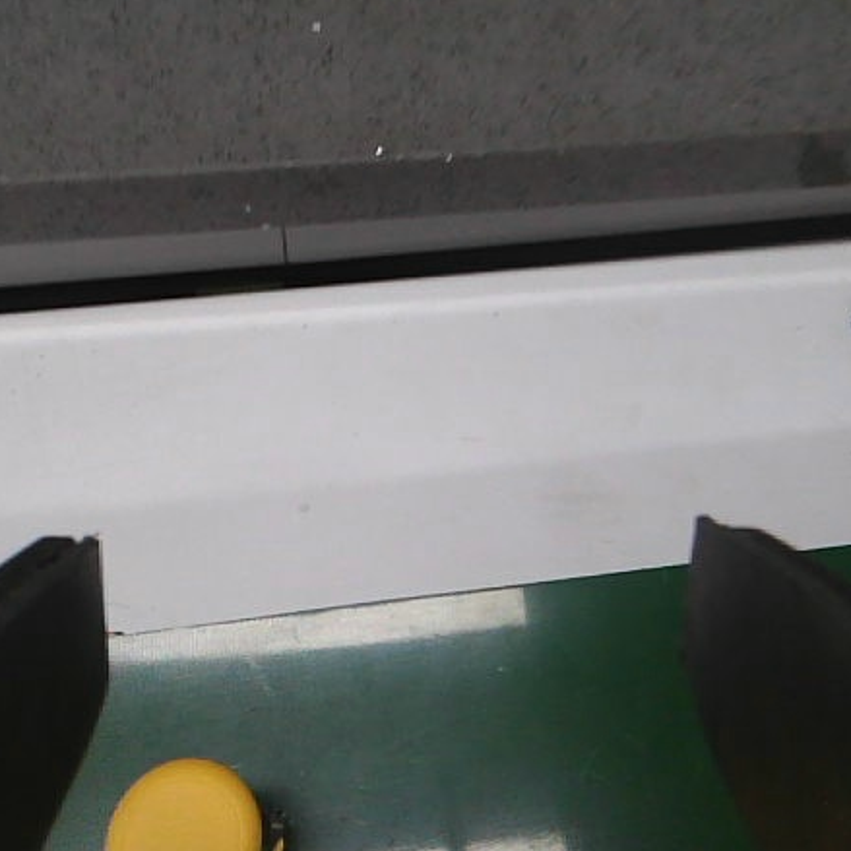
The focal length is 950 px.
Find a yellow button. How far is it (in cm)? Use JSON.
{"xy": [185, 824], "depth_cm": 22.5}
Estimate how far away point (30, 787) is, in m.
0.088
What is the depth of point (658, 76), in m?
0.424
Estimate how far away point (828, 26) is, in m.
0.442
